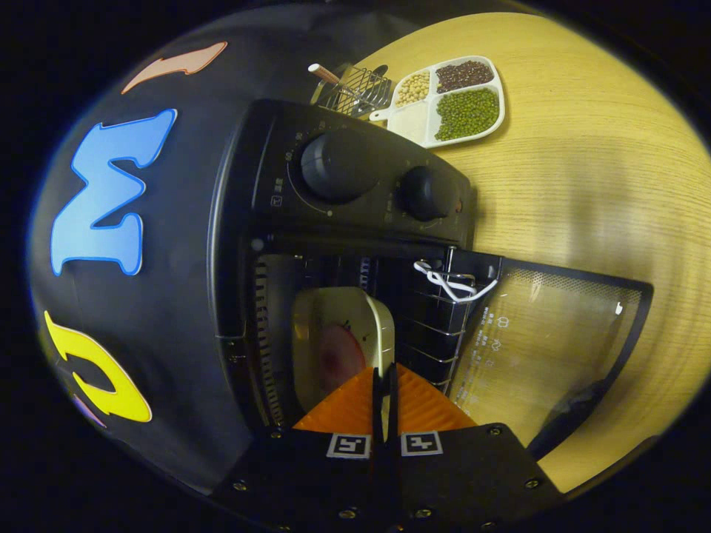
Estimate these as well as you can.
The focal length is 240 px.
What's the range from the camera to the oven door at 549,333?
A) 465 millimetres B) 121 millimetres C) 909 millimetres D) 238 millimetres
Answer: B)
How far is the cream plate at 342,333 from where the picture was taken?
A) 82 millimetres B) 149 millimetres C) 273 millimetres
Answer: B)
How far away does the spot at 538,340 sit from the point where this was shot?
A) 216 millimetres B) 128 millimetres
Answer: B)
I'm checking: the spot at 334,371 further than 300 millimetres from the camera?
A) No B) Yes
Answer: A)
Where along the depth axis is the spot at 361,437, counting from the camera?
A) 62 millimetres B) 33 millimetres C) 10 millimetres D) 18 millimetres
Answer: A)
For this image, determine the depth of the spot at 262,368.
A) 235 millimetres B) 152 millimetres C) 98 millimetres D) 364 millimetres
Answer: C)
how far away is the cream plate at 342,333 from the oven door at 549,333
A) 94 millimetres B) 149 millimetres
Answer: B)
